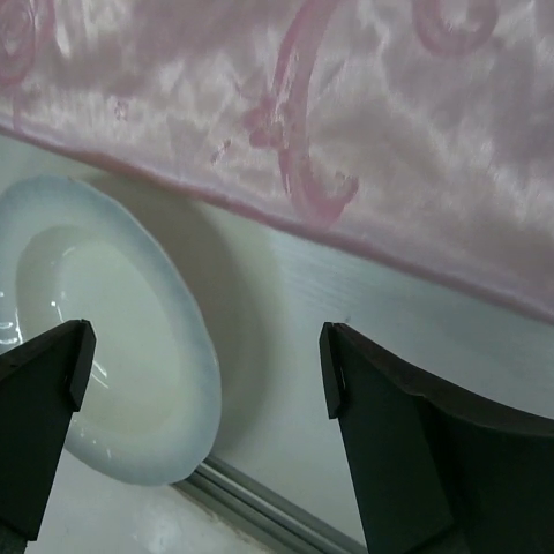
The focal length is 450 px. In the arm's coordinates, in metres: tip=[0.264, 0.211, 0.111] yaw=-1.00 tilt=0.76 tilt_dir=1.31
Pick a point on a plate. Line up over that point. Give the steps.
Plate: at (65, 254)
Going straight down, the gripper lands at: (314, 261)
Error right in the image ≈ -0.171 m
Error up in the image ≈ -0.021 m
Image right, in the arm's axes = (cos(yaw), sin(yaw)) = (cos(-1.00), sin(-1.00)) = (0.540, -0.841)
Image up, in the arm's axes = (-sin(yaw), cos(yaw)) = (0.841, 0.540)
Move = error right × image right + error up × image up = -0.171 × (0.540, -0.841) + (-0.021) × (0.841, 0.540) = (-0.110, 0.132) m
Goal = tip + move = (0.264, 0.211) + (-0.110, 0.132) = (0.154, 0.343) m
Distance to move = √((-0.110)² + 0.132²) = 0.172 m
Already lined up (within 0.02 m)? 0.172 ≥ 0.02, so no
